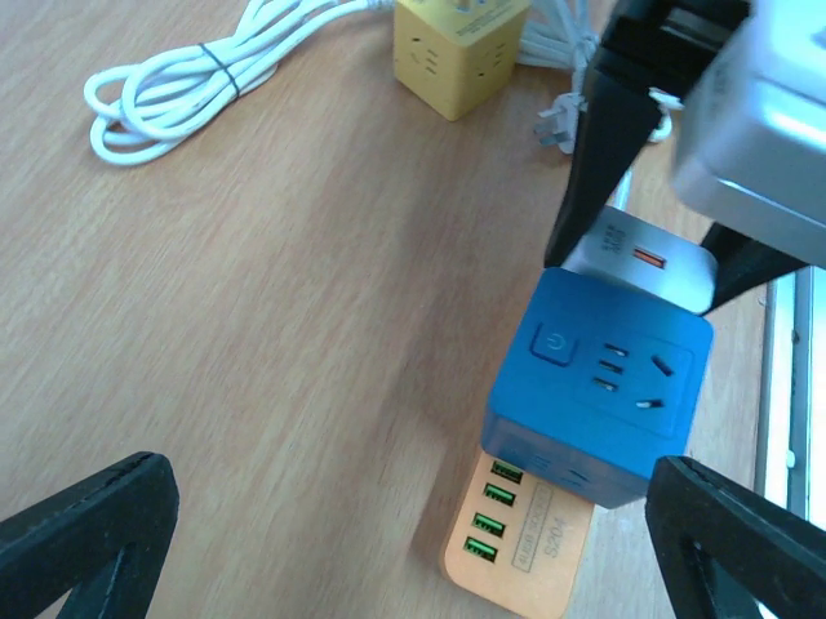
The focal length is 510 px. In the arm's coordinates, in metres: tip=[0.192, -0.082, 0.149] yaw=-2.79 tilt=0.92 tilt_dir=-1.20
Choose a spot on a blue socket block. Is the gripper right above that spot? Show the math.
Blue socket block: at (595, 392)
Where the gripper would land: (421, 527)
Gap right in the image ≈ 0.055 m
Gap up in the image ≈ 0.034 m
Image right, in the arm's axes = (cos(yaw), sin(yaw)) = (cos(-2.79), sin(-2.79)) = (-0.939, -0.344)
Image up, in the arm's axes = (-sin(yaw), cos(yaw)) = (0.344, -0.939)
Move = gap right · image right + gap up · image up = 0.055 · (-0.939, -0.344) + 0.034 · (0.344, -0.939) = (-0.040, -0.051) m
Goal = tip + move = (0.192, -0.082) + (-0.040, -0.051) = (0.152, -0.133) m
Length of the move = √((-0.040)² + (-0.051)²) = 0.065 m
Lined up (within 0.02 m)? 0.065 ≥ 0.02, so no
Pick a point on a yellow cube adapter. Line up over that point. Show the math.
Yellow cube adapter: at (454, 45)
Where the gripper would land: (421, 527)
Gap right in the image ≈ 0.019 m
Gap up in the image ≈ 0.242 m
Image right, in the arm's axes = (cos(yaw), sin(yaw)) = (cos(-2.79), sin(-2.79)) = (-0.939, -0.344)
Image up, in the arm's axes = (-sin(yaw), cos(yaw)) = (0.344, -0.939)
Move = gap right · image right + gap up · image up = 0.019 · (-0.939, -0.344) + 0.242 · (0.344, -0.939) = (0.065, -0.234) m
Goal = tip + move = (0.192, -0.082) + (0.065, -0.234) = (0.257, -0.316) m
Length of the move = √(0.065² + (-0.234)²) = 0.243 m
Lined up to begin with (within 0.02 m)? 0.243 ≥ 0.02, so no
